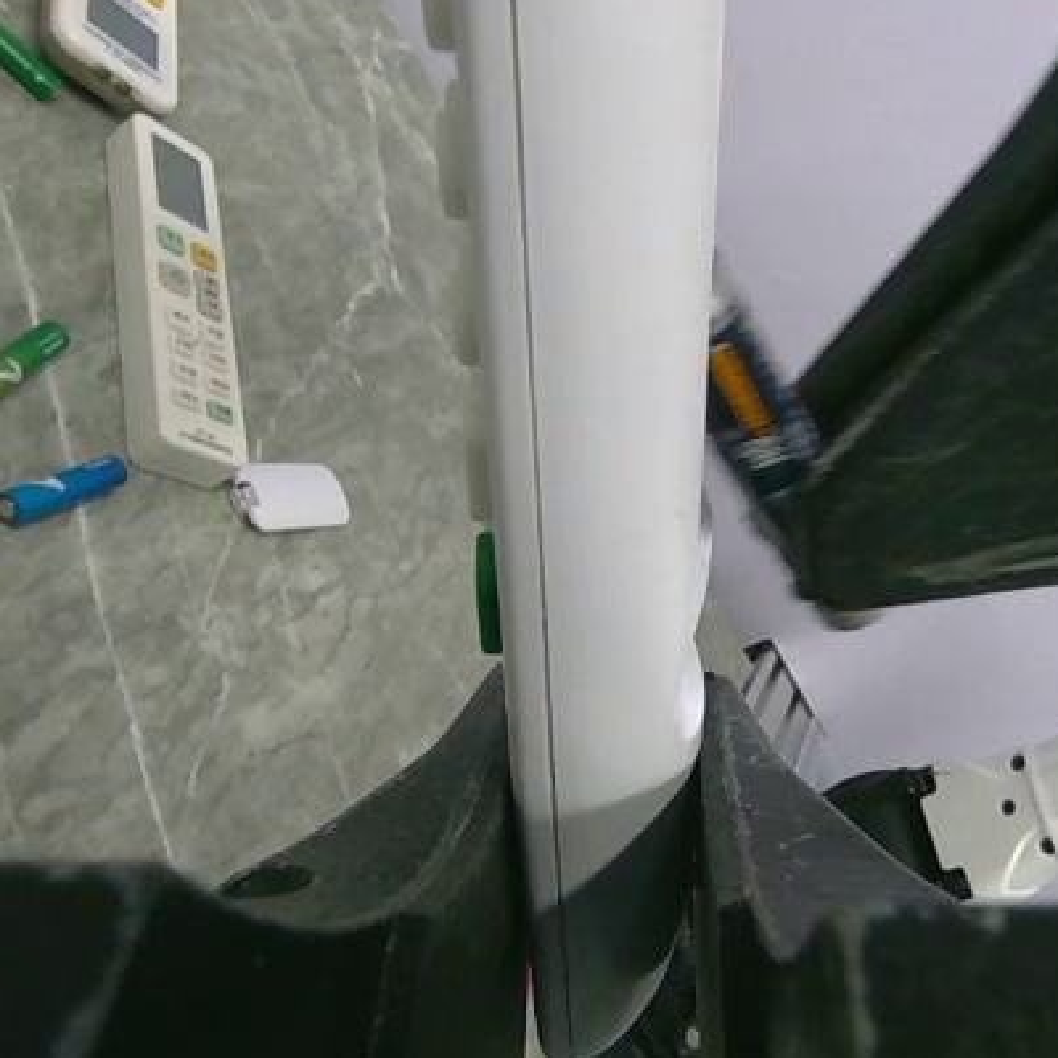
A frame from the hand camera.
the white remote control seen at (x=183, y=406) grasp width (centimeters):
3.9
